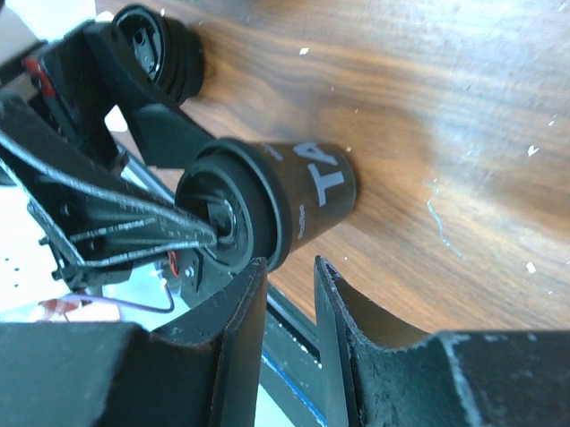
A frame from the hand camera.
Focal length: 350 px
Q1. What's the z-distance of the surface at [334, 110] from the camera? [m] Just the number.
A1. 0.266

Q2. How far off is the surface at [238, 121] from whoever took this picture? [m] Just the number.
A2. 0.355

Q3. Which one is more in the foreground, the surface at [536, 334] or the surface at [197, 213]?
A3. surface at [536, 334]

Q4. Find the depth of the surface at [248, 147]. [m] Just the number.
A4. 0.199

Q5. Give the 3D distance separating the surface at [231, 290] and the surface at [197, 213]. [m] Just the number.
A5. 0.122

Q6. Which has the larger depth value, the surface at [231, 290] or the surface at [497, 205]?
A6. surface at [497, 205]

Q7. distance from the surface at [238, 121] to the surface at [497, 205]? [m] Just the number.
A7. 0.246

